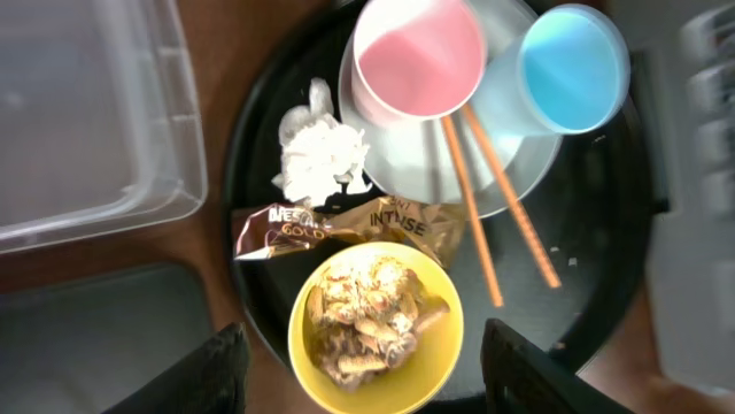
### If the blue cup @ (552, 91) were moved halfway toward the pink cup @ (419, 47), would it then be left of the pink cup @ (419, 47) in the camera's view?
No.

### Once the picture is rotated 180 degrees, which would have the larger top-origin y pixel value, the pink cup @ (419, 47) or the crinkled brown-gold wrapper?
The pink cup.

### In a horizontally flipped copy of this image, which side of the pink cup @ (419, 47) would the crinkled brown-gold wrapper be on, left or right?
Right.

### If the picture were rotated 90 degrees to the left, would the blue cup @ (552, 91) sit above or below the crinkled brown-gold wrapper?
Above.

